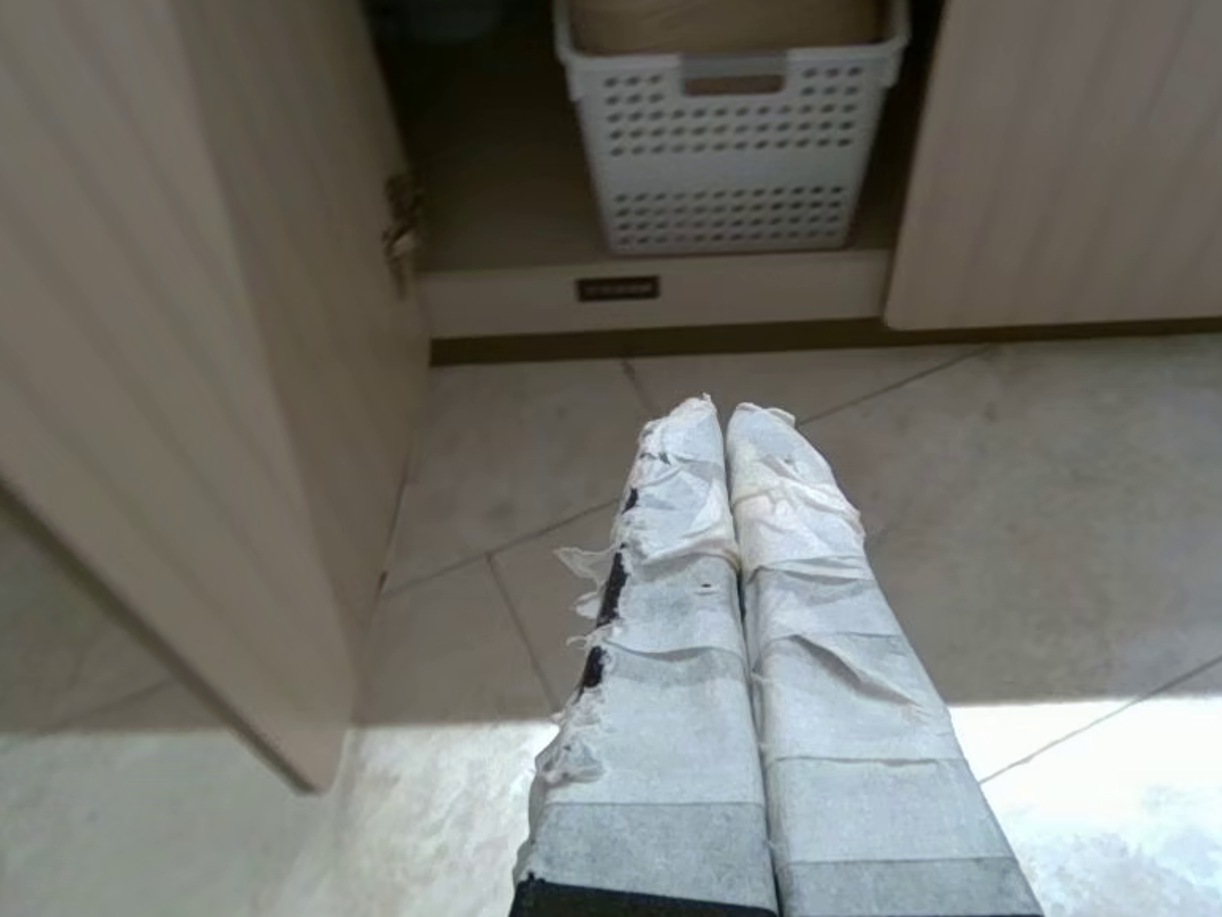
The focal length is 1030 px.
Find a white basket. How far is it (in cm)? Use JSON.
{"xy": [730, 168], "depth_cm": 85.1}
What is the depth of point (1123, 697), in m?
0.760
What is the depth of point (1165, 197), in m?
0.782
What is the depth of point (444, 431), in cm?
93.6
